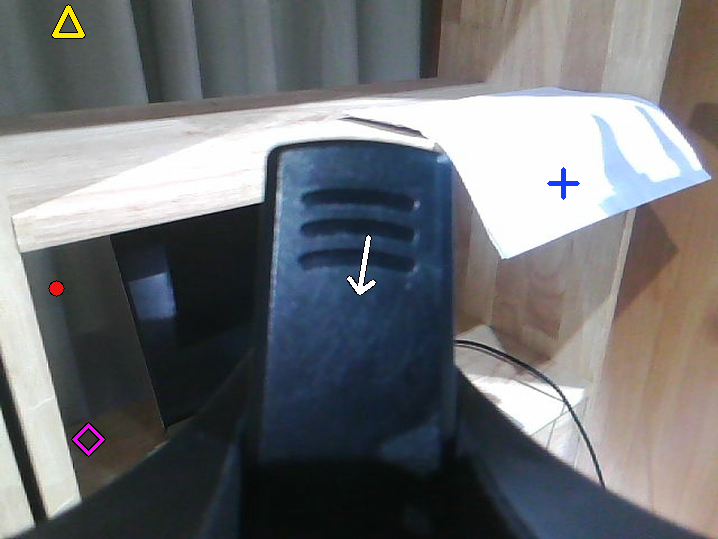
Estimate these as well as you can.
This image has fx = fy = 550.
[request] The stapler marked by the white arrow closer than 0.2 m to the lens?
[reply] yes
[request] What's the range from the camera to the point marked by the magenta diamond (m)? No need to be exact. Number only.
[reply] 0.60
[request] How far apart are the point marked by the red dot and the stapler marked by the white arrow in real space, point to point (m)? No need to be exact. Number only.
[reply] 0.62
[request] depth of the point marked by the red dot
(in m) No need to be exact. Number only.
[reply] 0.61
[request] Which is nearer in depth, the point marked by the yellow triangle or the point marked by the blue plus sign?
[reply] point marked by the blue plus sign
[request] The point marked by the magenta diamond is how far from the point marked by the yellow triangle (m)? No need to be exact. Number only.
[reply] 0.43
